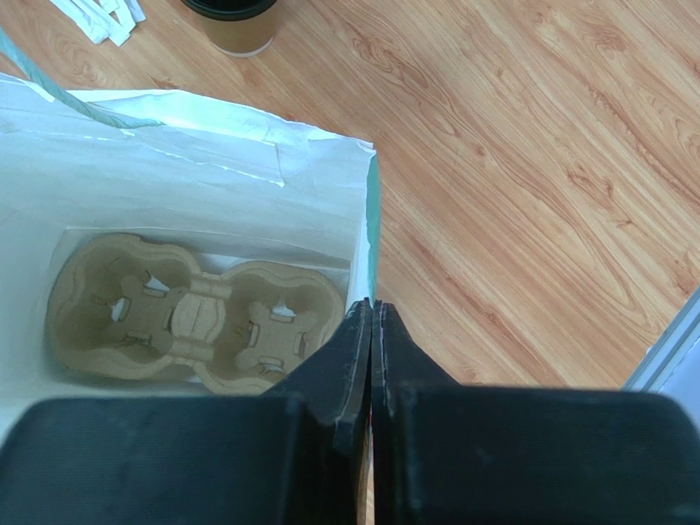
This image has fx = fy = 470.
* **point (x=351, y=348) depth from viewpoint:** 10cm
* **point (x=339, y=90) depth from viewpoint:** 44cm
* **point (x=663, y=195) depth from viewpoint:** 47cm
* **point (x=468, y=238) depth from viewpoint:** 44cm
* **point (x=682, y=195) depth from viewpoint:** 48cm
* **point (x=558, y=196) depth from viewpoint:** 46cm
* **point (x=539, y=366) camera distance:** 44cm
